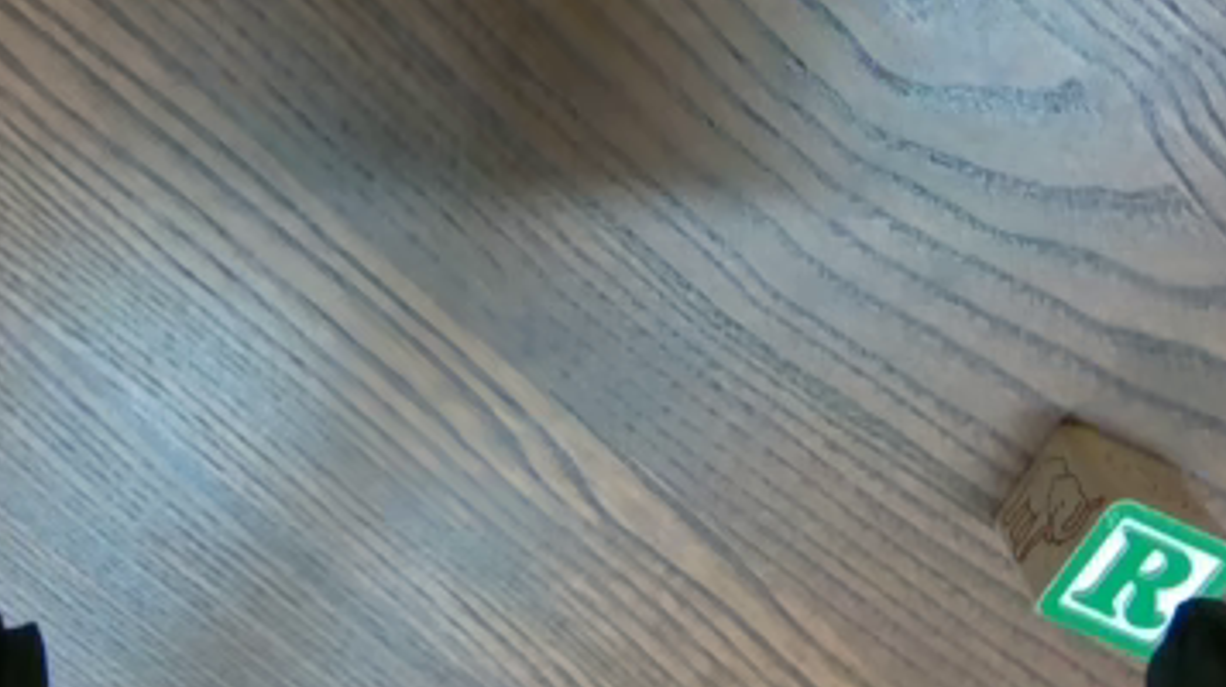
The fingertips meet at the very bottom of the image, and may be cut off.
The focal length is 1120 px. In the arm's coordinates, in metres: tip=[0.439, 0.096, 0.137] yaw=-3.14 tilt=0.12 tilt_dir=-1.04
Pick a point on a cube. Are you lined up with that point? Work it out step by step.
Cube: at (1117, 544)
Where the gripper would land: (595, 191)
Error right in the picture ≈ 0.103 m
Error up in the picture ≈ -0.058 m
Picture right, in the arm's axes = (cos(yaw), sin(yaw)) = (cos(-3.14), sin(-3.14)) = (-1.000, -0.002)
Picture up, in the arm's axes = (-sin(yaw), cos(yaw)) = (0.002, -1.000)
Move = error right · picture right + error up · picture up = 0.103 · (-1.000, -0.002) + (-0.058) · (0.002, -1.000) = (-0.103, 0.058) m
New position = tip + move = (0.439, 0.096) + (-0.103, 0.058) = (0.336, 0.154) m
Distance to move = √((-0.103)² + 0.058²) = 0.118 m
Lined up (within 0.02 m)? 0.118 ≥ 0.02, so no
